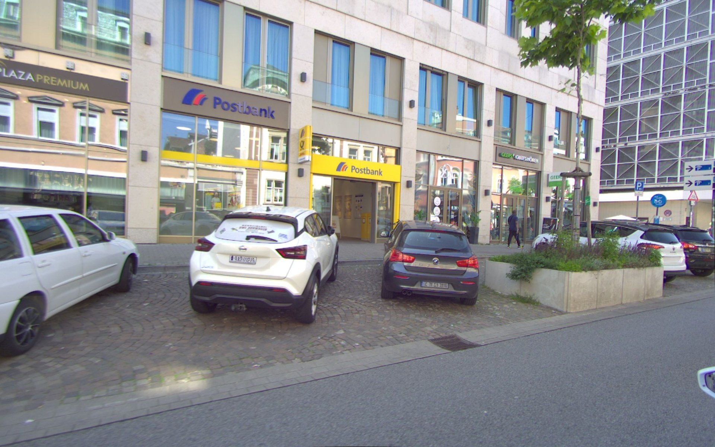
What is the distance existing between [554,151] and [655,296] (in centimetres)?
1511

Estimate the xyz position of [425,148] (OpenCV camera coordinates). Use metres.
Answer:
(2.96, -3.35, 16.51)

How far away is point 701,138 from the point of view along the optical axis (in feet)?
108

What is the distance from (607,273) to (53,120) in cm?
3664

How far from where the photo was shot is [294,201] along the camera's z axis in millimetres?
13272

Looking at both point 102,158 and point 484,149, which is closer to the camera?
point 484,149

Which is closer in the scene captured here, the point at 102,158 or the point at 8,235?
the point at 8,235

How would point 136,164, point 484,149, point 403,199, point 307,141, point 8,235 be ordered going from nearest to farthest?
point 8,235, point 136,164, point 307,141, point 403,199, point 484,149

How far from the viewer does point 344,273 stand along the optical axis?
8.62 metres

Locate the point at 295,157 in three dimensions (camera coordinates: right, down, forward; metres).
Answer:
(-2.34, -2.40, 13.22)

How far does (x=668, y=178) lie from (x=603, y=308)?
122 ft

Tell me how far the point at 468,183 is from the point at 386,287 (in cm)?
1306

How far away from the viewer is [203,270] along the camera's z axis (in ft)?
15.6

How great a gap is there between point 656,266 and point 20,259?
1159 cm

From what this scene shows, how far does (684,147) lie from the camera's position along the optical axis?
110 ft

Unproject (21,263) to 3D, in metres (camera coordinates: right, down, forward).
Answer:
(-3.55, 0.37, 3.84)

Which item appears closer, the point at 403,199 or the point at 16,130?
the point at 403,199

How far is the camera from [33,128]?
2767cm

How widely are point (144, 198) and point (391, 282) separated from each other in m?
8.54

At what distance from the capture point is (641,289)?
8242mm

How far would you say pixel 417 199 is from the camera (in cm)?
1648

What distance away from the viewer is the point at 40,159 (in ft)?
91.7

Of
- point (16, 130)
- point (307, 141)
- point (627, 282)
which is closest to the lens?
point (627, 282)
